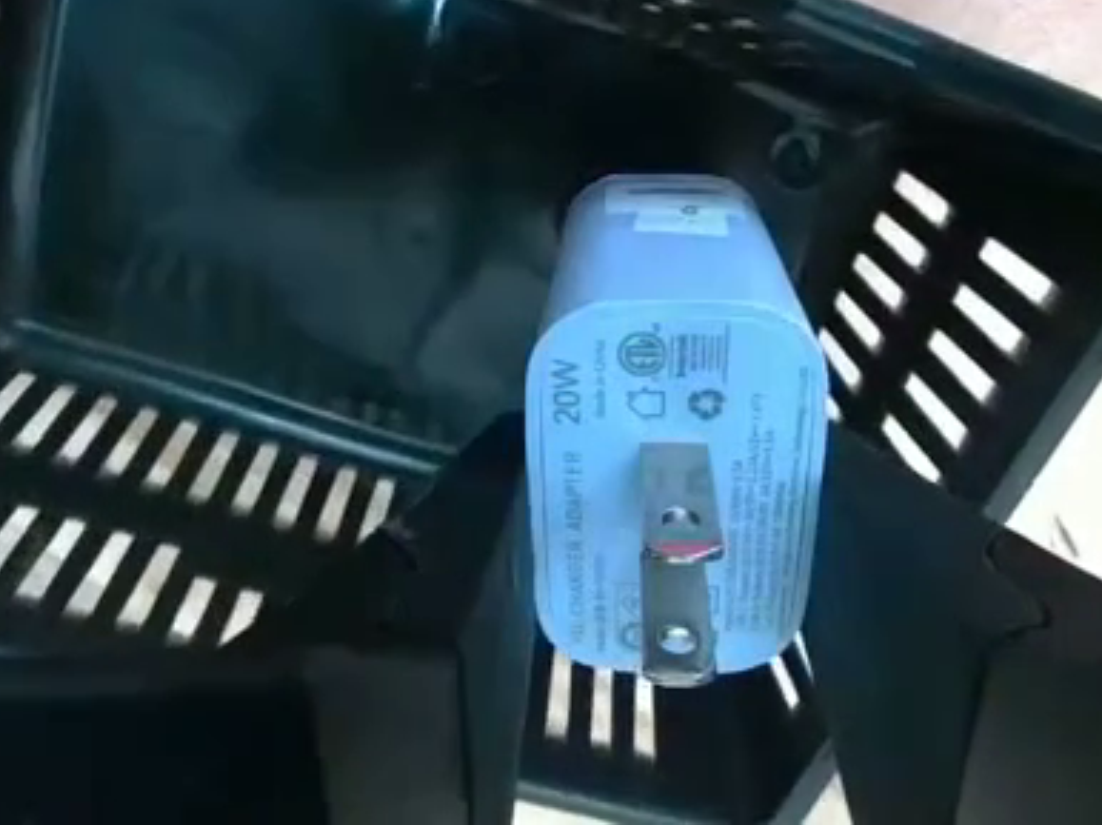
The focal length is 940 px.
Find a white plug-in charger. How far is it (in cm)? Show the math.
Pixel: (678, 469)
Edge pixels: (526, 431), (826, 431)
Size in pixels = 826 - 526 = 300 px
Physical size: about 2.8 cm
Depth = focal length * physical size / size in pixels = 940 * 2.8 / 300 = 8.8 cm
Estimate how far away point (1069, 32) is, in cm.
14.1
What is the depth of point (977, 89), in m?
0.090
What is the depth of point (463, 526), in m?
0.076
